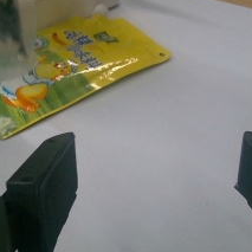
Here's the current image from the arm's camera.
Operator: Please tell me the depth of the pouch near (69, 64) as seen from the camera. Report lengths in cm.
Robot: Depth: 26.6 cm.
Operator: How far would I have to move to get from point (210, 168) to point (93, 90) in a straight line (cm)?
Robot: Close to 13.2 cm.
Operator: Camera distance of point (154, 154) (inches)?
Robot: I'd say 8.1 in.
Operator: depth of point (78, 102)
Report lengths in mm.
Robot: 254 mm from the camera.
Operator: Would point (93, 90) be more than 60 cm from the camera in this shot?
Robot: No
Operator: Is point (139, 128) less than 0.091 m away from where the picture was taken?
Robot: No
